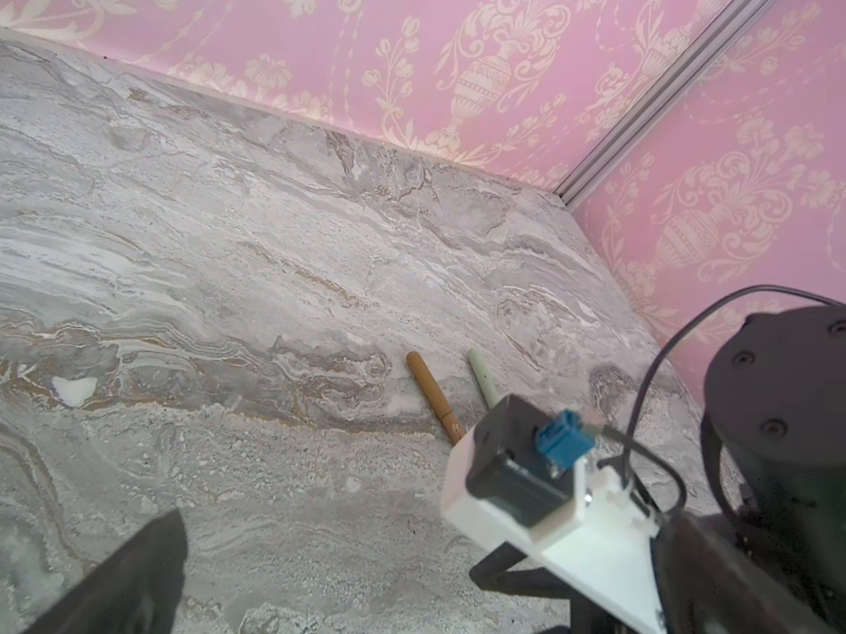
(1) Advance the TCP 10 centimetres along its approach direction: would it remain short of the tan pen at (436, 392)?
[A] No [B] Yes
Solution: [B]
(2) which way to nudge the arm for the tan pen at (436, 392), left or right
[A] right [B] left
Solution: [A]
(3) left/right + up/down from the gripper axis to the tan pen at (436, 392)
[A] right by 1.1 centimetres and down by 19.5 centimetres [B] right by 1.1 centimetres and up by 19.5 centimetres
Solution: [A]
